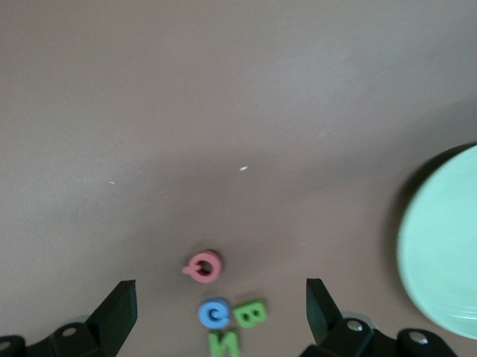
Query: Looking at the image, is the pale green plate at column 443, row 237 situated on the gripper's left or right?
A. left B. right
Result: B. right
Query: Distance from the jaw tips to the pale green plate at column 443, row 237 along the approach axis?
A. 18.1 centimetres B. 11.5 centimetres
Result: B. 11.5 centimetres
